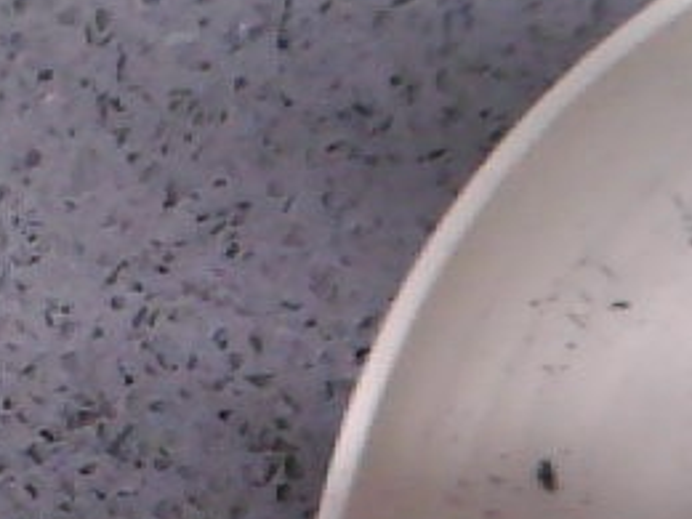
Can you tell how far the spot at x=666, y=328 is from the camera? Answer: about 17.1 cm
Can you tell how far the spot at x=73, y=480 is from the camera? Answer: about 18.0 cm
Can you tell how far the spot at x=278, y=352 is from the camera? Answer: about 17.9 cm
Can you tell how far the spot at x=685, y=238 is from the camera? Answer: about 17.3 cm
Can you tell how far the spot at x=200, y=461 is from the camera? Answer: about 17.8 cm
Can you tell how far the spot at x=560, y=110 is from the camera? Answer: about 15.0 cm
